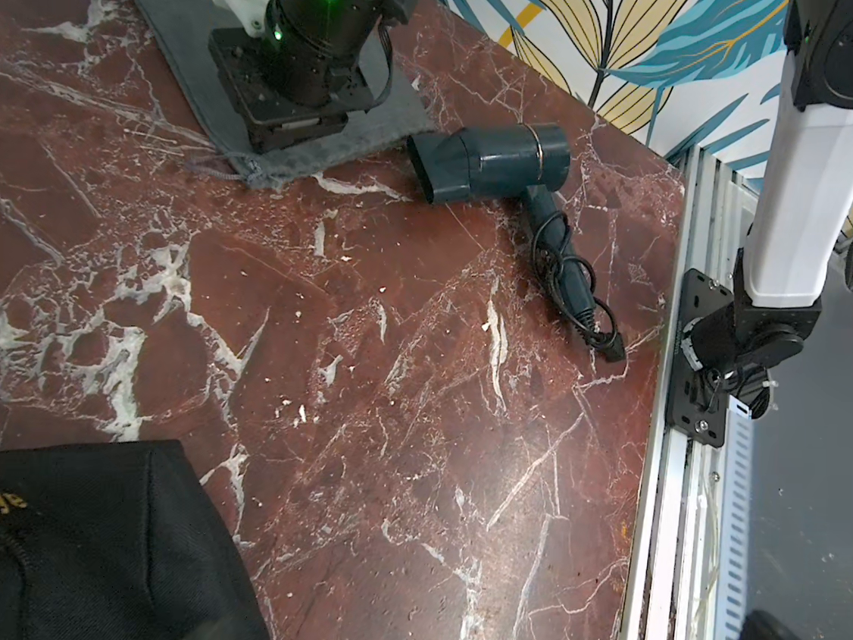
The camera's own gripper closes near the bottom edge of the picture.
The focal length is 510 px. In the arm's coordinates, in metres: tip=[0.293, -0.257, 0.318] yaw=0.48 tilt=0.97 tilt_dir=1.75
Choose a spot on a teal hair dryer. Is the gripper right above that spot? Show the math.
Teal hair dryer: pixel (492, 156)
Where the gripper would land: (311, 610)
Gap right in the picture ≈ 0.109 m
Gap up in the picture ≈ 0.359 m
Picture right, in the arm's axes = (cos(yaw), sin(yaw)) = (cos(0.48), sin(0.48)) = (0.887, 0.462)
Picture up, in the arm's axes = (-sin(yaw), cos(yaw)) = (-0.462, 0.887)
Move = gap right * picture right + gap up * picture up = 0.109 * (0.887, 0.462) + 0.359 * (-0.462, 0.887) = (-0.069, 0.369) m
Goal = tip + move = (0.293, -0.257) + (-0.069, 0.369) = (0.224, 0.112) m
Distance to move = sqrt((-0.069)^2 + 0.369^2) = 0.375 m
Lined up (within 0.02 m)? 0.375 >= 0.02, so no
